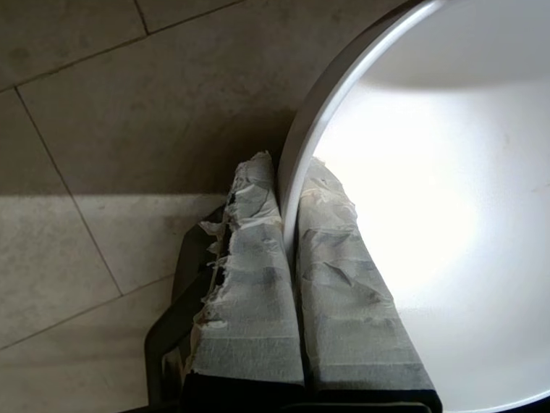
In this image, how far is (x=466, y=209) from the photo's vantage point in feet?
0.451

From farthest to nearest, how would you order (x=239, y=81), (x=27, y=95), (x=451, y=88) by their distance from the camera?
(x=239, y=81) → (x=27, y=95) → (x=451, y=88)

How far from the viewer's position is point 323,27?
2.217 feet

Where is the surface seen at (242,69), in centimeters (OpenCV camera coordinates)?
(-4.8, -19.2, 65.7)

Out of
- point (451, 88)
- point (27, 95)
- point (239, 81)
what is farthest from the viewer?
point (239, 81)

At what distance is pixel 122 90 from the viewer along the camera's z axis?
0.614m

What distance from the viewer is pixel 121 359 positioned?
71.4 centimetres

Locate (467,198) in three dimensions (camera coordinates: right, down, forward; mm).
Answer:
(54, -2, 137)

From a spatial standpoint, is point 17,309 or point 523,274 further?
point 17,309

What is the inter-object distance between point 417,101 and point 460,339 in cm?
6.8

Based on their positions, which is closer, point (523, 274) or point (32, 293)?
point (523, 274)

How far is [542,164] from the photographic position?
0.131m

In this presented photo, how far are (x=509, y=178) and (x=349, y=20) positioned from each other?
613 mm

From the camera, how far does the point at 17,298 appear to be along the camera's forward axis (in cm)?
64.2

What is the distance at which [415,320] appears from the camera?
0.453ft

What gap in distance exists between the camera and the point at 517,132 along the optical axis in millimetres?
128

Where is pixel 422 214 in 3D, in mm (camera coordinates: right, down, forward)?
(42, 2, 136)

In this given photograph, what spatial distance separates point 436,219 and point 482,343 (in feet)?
0.120

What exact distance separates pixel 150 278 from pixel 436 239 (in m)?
0.615

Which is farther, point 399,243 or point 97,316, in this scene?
point 97,316

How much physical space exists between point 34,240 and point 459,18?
0.656m

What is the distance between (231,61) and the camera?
64.9 centimetres

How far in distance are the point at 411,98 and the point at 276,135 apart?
23.05 inches
